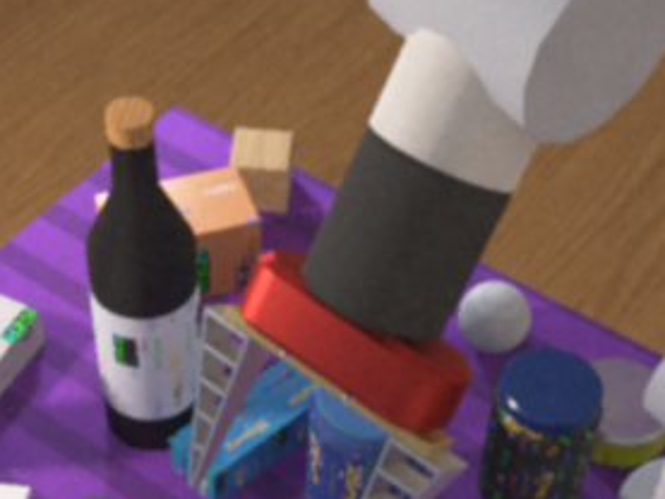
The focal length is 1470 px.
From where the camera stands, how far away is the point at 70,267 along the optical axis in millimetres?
1234

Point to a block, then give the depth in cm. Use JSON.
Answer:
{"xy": [265, 166], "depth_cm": 125.7}

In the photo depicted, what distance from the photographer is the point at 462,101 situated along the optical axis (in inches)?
21.78

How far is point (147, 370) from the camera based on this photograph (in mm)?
1034

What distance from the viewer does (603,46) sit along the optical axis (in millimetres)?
547
